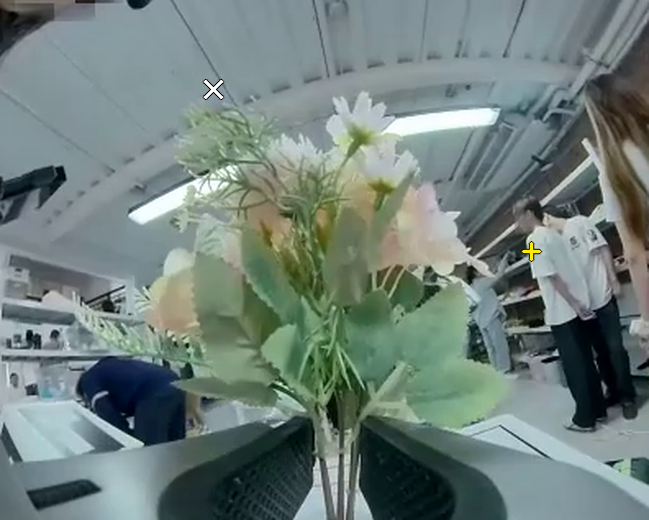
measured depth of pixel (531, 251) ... 1.36m
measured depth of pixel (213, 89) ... 1.52m
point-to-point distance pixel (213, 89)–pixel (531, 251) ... 2.42m
